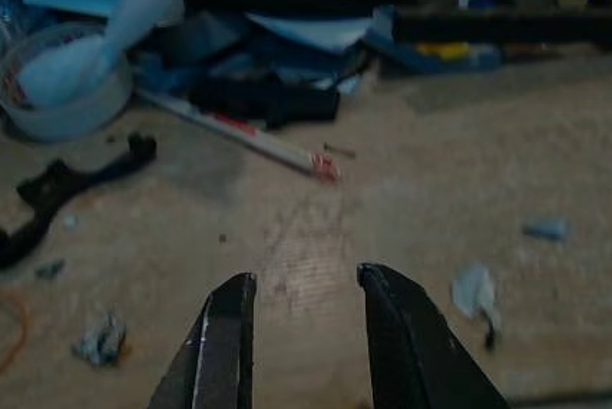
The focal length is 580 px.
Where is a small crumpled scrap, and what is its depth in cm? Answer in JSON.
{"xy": [102, 337], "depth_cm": 23.2}
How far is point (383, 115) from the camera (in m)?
0.337
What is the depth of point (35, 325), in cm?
24.4
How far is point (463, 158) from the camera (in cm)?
29.3
